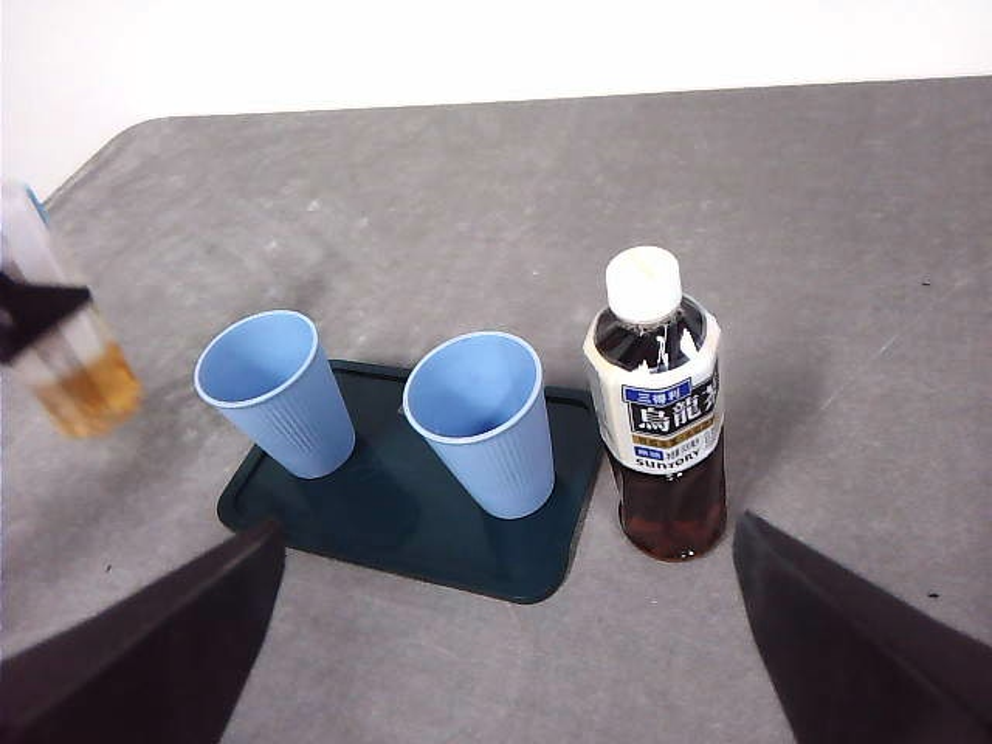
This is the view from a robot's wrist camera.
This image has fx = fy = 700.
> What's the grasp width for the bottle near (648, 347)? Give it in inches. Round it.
2
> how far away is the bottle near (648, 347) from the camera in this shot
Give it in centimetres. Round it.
30
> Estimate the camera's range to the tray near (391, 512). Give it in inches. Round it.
19
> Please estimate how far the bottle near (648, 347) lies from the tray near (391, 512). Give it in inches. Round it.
10
